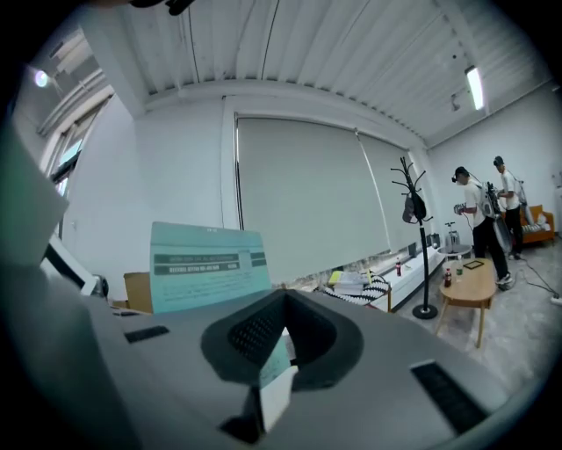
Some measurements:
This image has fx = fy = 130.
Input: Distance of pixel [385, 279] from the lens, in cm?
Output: 139.2
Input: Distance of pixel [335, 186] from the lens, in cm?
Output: 138.5
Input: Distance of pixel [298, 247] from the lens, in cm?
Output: 118.8
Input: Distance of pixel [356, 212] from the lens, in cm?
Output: 141.2
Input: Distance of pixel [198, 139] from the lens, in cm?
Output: 93.2
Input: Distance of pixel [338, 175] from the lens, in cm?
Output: 142.3
